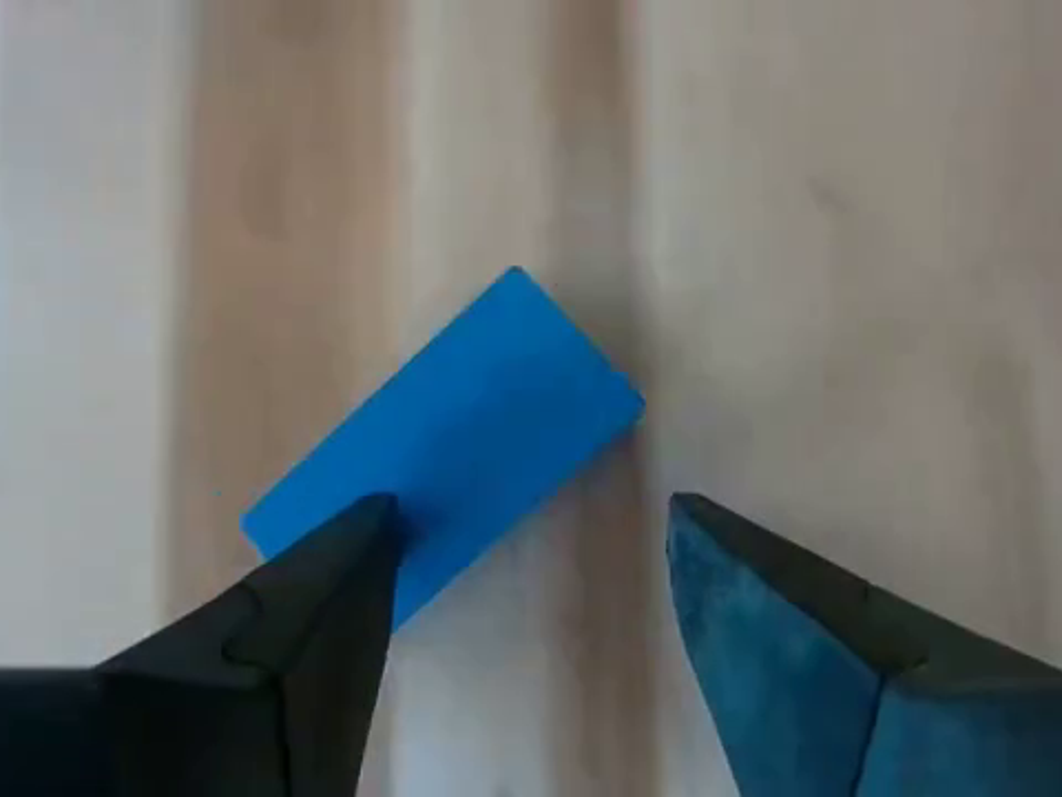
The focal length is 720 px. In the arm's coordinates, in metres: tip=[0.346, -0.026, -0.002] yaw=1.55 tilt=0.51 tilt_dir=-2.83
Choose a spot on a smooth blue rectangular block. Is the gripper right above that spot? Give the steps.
Smooth blue rectangular block: at (496, 412)
Where the gripper would land: (545, 527)
Gap right in the picture ≈ -0.006 m
Gap up in the picture ≈ 0.018 m
Picture right, in the arm's axes = (cos(yaw), sin(yaw)) = (cos(1.55), sin(1.55)) = (0.021, 1.000)
Picture up, in the arm's axes = (-sin(yaw), cos(yaw)) = (-1.000, 0.021)
Move = gap right · picture right + gap up · picture up = -0.006 · (0.021, 1.000) + 0.018 · (-1.000, 0.021) = (-0.018, -0.006) m
New position = tip + move = (0.346, -0.026) + (-0.018, -0.006) = (0.328, -0.032) m
Distance to move = √((-0.018)² + (-0.006)²) = 0.019 m
Lined up (within 0.02 m)? 0.019 < 0.02, so yes
